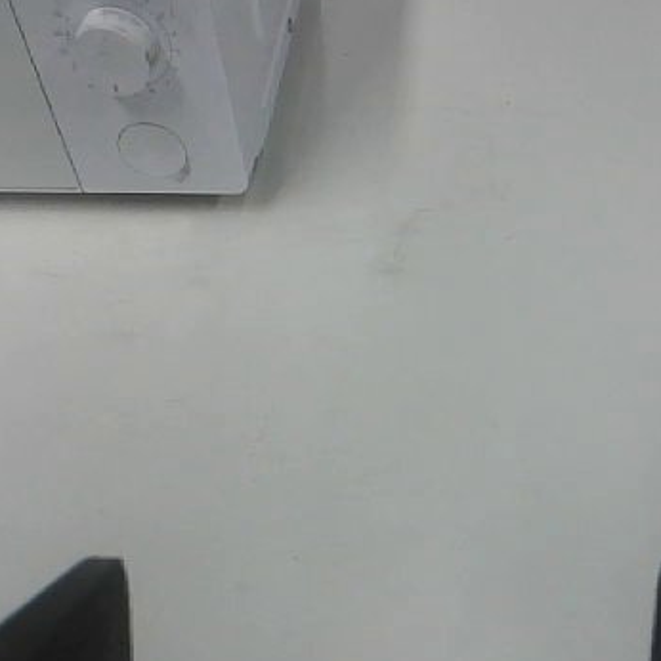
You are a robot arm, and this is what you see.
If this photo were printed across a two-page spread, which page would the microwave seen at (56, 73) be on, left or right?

left

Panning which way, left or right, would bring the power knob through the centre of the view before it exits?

left

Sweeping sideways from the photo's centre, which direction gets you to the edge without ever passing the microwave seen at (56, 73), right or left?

right

